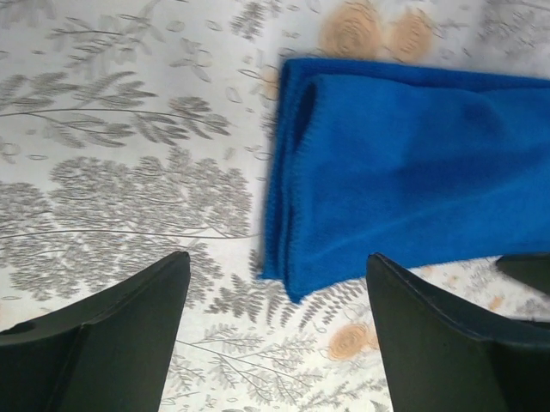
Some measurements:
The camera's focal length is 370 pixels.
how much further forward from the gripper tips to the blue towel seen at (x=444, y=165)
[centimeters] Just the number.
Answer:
11.3
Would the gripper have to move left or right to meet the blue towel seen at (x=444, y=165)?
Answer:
right
